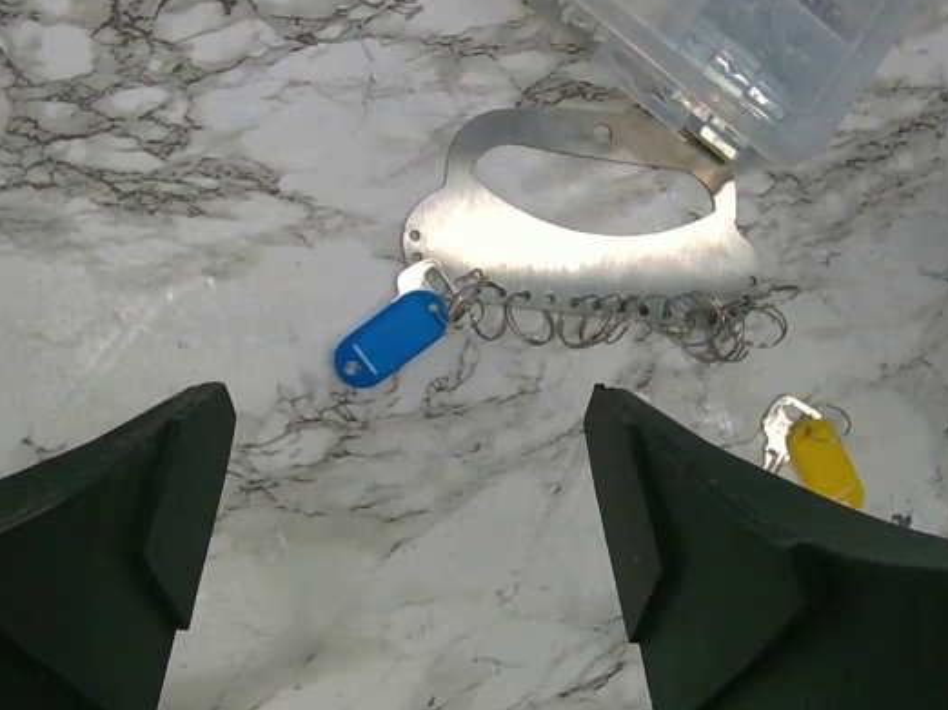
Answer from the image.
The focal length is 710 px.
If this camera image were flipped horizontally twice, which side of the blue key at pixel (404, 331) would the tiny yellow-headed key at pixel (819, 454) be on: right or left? right
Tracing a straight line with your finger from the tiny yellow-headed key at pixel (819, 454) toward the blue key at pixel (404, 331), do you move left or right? left
